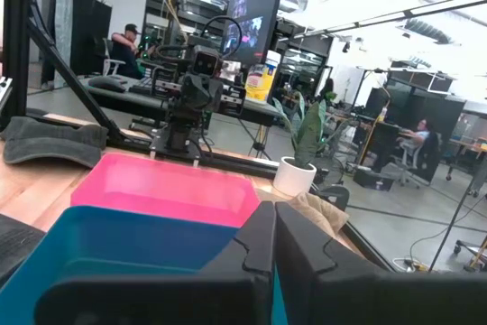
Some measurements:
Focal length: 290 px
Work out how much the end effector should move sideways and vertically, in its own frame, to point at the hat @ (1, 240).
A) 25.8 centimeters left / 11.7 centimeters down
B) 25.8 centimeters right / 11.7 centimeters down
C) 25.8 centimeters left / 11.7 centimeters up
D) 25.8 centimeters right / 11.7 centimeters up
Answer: A
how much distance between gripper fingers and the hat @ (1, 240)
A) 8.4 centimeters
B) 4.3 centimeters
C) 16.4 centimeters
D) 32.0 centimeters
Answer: D
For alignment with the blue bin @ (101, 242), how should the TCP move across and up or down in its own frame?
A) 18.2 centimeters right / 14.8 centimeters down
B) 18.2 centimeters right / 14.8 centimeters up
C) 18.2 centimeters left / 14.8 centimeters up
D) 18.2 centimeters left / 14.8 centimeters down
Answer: D
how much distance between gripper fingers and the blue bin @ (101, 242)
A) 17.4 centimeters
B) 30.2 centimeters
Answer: B
